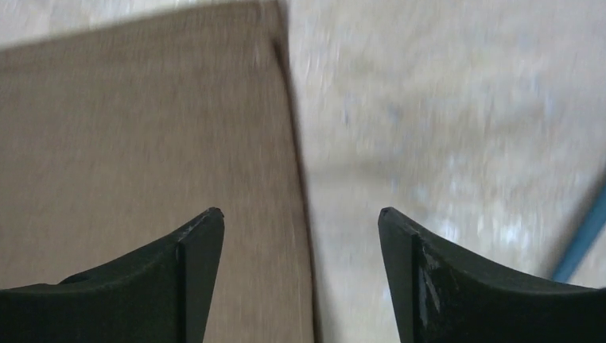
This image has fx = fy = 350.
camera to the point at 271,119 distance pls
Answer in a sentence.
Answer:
The camera is 17.7 cm from the point at 271,119.
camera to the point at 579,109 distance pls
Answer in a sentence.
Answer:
The camera is 14.3 cm from the point at 579,109.
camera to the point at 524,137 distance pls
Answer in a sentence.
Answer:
The camera is 15.1 cm from the point at 524,137.
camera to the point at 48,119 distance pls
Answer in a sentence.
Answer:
The camera is 21.3 cm from the point at 48,119.
